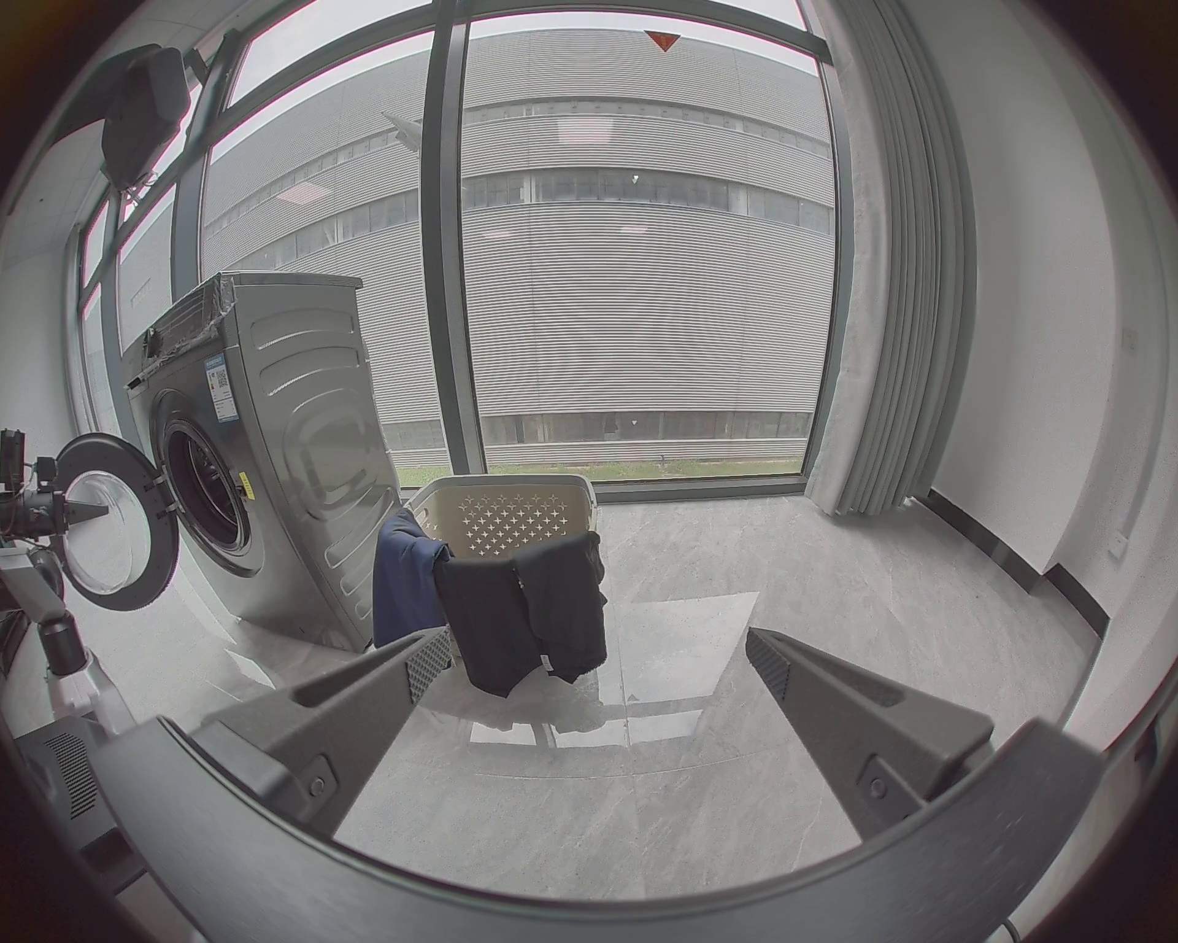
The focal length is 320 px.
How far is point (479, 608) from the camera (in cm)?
49.5
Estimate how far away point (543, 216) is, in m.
0.875
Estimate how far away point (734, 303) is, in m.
1.028
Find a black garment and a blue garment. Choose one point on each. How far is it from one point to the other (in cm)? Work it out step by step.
Black garment: pixel (562, 571), depth ≈ 47.0 cm
Blue garment: pixel (407, 604), depth ≈ 48.4 cm
Offset across the image ≈ 28.9 cm
Depth offset = 48.4 - 47.0 = 1.4 cm
Distance = √(offset across the image² + depth offset²) = √(28.9² + 1.4²) = 28.9 cm
